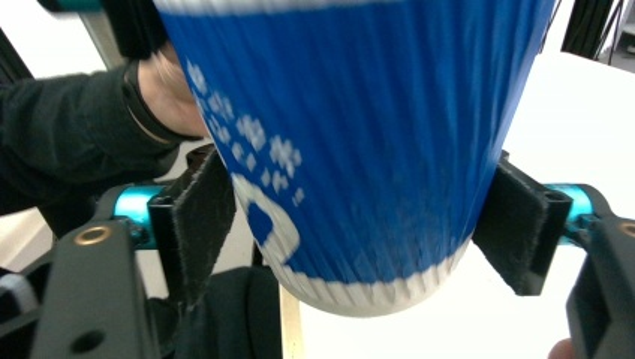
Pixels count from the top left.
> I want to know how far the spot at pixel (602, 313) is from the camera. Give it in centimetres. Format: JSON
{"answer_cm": 6.4}
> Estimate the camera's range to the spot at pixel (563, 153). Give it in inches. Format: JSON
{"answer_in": 13.9}
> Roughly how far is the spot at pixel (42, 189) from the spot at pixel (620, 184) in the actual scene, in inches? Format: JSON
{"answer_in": 21.1}
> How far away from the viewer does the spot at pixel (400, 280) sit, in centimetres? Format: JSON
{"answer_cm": 9.1}
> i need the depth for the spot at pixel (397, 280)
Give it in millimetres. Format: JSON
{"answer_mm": 91}
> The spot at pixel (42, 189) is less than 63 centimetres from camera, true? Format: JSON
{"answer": true}
